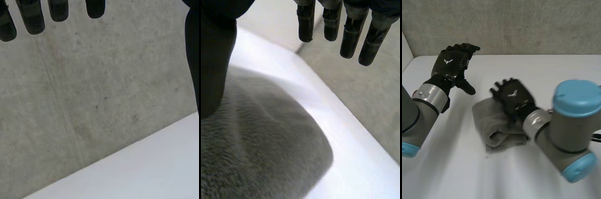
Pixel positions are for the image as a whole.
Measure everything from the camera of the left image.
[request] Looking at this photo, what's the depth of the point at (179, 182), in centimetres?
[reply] Close to 42 cm.
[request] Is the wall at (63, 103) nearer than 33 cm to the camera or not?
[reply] No.
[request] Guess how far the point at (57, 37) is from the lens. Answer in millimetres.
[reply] Depth: 644 mm.
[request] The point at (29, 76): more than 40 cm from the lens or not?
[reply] Yes.
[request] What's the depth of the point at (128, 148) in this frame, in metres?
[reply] 0.69 m from the camera.
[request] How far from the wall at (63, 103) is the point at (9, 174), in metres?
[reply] It comes to 0.23 m.
